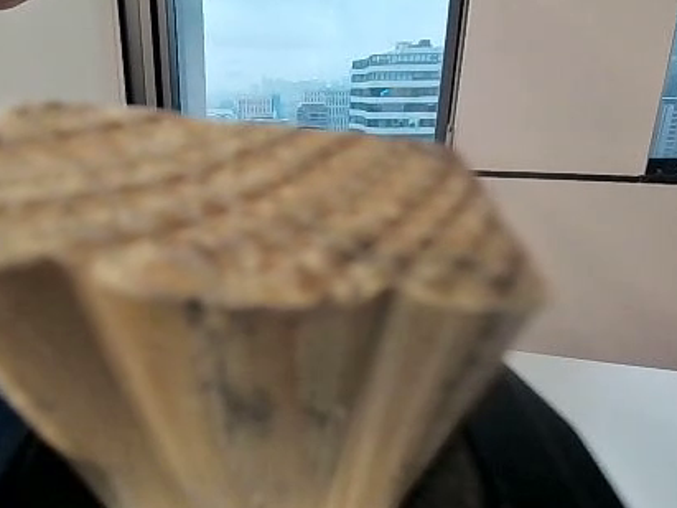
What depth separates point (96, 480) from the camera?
0.062 m

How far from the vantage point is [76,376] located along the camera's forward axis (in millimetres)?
54

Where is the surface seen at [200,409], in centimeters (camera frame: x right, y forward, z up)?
(-1.6, 5.6, -1.8)

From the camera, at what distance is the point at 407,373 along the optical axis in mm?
62

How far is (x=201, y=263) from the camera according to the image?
5.2cm

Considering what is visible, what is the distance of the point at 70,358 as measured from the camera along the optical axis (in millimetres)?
53

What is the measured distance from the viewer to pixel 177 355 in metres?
0.052

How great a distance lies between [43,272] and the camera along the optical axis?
0.048 m

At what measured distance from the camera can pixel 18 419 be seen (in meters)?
0.056

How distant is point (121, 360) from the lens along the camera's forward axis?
0.053 meters

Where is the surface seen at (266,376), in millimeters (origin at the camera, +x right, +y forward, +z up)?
(-8, 55, -14)
